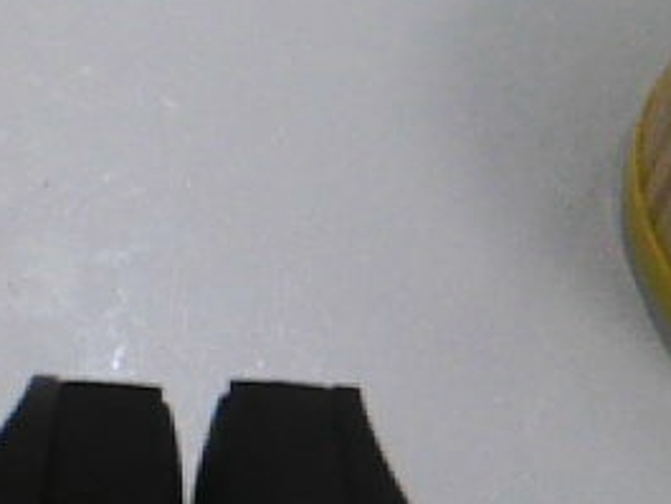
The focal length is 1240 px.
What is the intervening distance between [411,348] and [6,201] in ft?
0.472

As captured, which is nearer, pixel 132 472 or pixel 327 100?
pixel 132 472

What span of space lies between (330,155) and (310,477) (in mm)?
349

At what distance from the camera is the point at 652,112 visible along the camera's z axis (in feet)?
1.430

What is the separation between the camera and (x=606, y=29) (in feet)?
1.664

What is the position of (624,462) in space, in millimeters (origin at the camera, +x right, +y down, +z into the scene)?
(84, 61, 383)

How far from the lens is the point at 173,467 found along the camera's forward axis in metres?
0.100

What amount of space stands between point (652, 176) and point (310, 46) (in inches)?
5.42

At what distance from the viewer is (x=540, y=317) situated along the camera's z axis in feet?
1.353

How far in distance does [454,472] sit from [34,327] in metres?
0.135

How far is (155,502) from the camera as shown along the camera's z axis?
0.094 metres

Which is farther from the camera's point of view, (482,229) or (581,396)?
(482,229)

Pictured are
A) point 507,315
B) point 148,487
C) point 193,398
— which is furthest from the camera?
point 507,315

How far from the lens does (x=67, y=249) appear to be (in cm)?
40.3

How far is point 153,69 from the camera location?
46.2cm

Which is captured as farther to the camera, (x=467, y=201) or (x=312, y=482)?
(x=467, y=201)

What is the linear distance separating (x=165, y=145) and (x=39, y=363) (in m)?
0.100

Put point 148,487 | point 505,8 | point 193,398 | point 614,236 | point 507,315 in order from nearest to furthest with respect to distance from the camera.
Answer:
1. point 148,487
2. point 193,398
3. point 507,315
4. point 614,236
5. point 505,8

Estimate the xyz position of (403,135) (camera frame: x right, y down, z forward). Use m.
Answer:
(0.025, -0.043, 0.456)

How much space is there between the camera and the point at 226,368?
0.385 meters

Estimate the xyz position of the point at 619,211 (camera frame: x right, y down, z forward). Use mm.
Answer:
(97, -14, 446)

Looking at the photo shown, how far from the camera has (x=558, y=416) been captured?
390 mm

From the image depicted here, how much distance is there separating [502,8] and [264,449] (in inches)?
16.76
